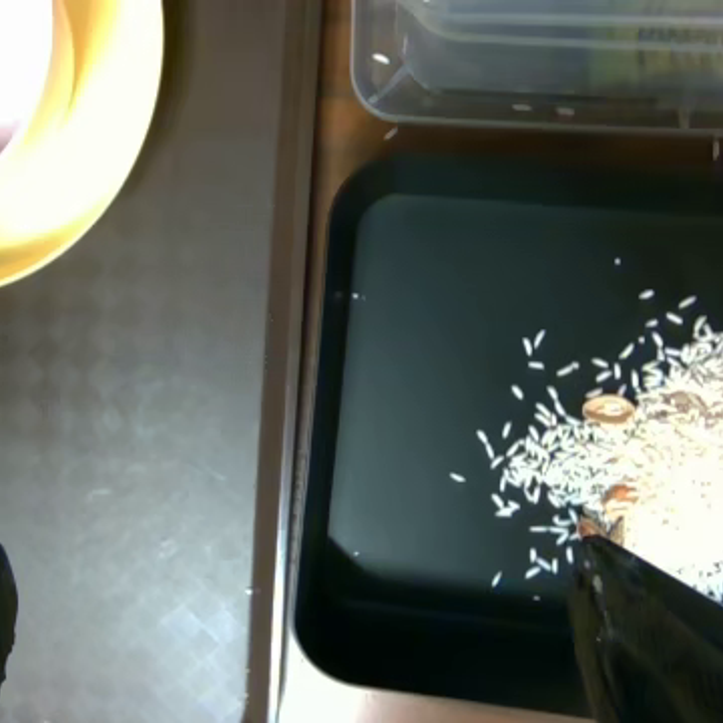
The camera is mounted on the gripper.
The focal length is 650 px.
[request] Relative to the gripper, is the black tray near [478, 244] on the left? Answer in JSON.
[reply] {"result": false}
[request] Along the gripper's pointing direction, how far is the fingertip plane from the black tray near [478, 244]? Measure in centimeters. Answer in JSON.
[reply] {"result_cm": 16.9}
